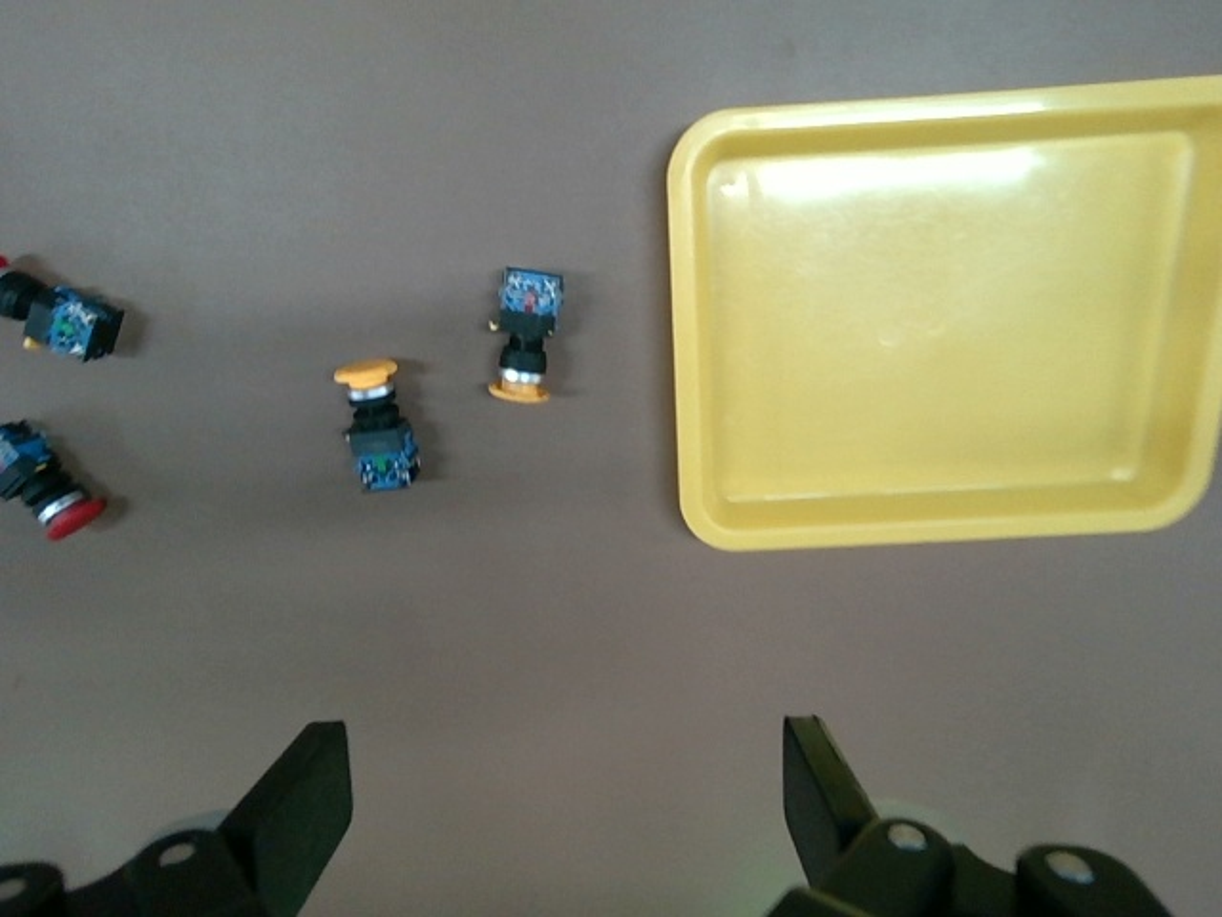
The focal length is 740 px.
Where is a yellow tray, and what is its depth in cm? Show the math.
Position in the image: (936, 304)
Endpoints: (940, 97), (962, 540)
Span in the image = √((962 - 940)² + (540 - 97)²) = 444 px
Actual span ≈ 26.6 cm
Depth = focal length · actual span / span in the image = 740 · 26.6 / 444 = 44.3 cm
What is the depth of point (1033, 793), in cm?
56.3
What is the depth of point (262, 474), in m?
0.504
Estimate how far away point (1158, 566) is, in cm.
50.4
